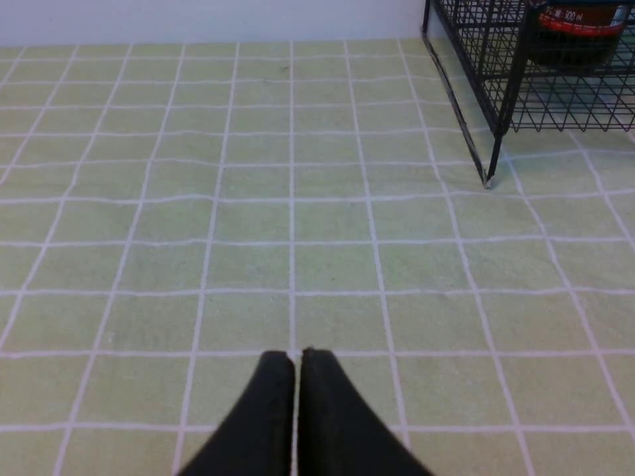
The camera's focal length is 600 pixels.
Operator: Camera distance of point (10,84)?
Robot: Point (10,84) sits about 0.467 m away.
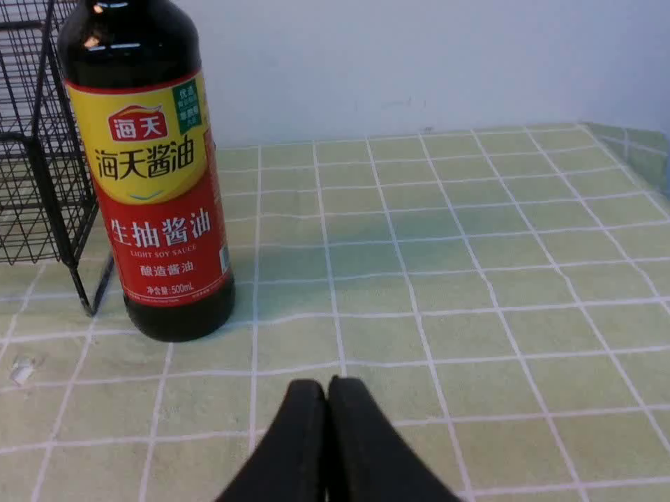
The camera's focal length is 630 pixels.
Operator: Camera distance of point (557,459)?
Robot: Point (557,459) sits about 0.297 m away.
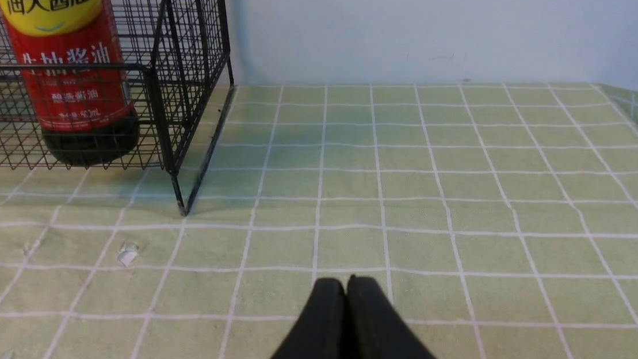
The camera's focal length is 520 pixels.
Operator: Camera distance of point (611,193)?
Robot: Point (611,193) sits about 0.414 m away.
